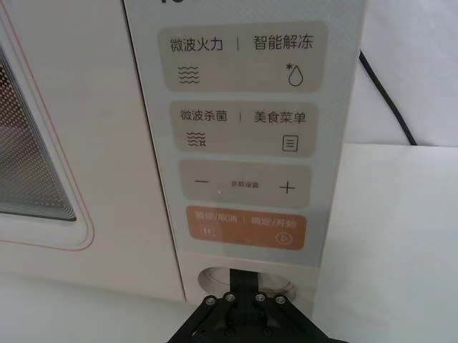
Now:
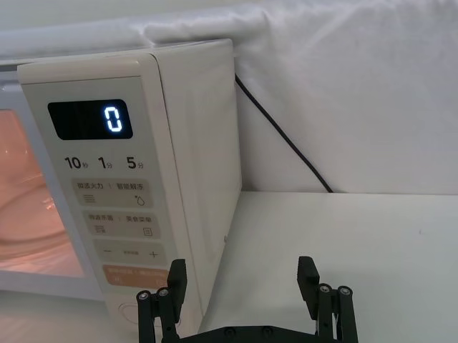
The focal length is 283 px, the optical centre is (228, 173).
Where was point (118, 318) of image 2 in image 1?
[194, 289]
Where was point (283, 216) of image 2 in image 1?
[365, 170]
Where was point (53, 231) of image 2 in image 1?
hidden
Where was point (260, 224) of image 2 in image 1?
[338, 177]
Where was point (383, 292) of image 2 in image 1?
out of view
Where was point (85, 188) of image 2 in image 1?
[185, 51]
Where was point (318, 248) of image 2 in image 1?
[427, 207]
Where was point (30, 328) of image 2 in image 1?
[62, 295]
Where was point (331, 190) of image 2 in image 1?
[415, 142]
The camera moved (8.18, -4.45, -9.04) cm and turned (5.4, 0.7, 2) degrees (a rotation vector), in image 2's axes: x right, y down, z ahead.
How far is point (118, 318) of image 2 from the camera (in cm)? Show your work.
Same point in image 1: (194, 289)
Lens distortion: small
Corrected for the turn = (194, 289) rotated by (-5.4, -0.7, -2) degrees = (194, 323)
Shift in x = 194 − 118 = 76 px
Pixels from centre = 194 − 228 = -34 px
Depth = (focal length × move right − pixels from centre × move ahead) / shift = (283 × 8.18 − (-34) × (-9.04)) / 76 = (2314.94 − 307.36) / 76 = 2007.58 / 76 = 26.4 cm
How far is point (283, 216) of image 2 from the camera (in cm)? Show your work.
Same point in image 1: (365, 170)
Lens distortion: small
Corrected for the turn = (365, 170) rotated by (-5.4, -0.7, -2) degrees = (361, 192)
Shift in x = 361 − 283 = 78 px
Pixels from centre = 361 − 228 = 133 px
Depth = (focal length × move right − pixels from centre × move ahead) / shift = (283 × 8.18 − 133 × (-9.04)) / 78 = (2314.94 − (-1202.32)) / 78 = 3517.26 / 78 = 45.1 cm
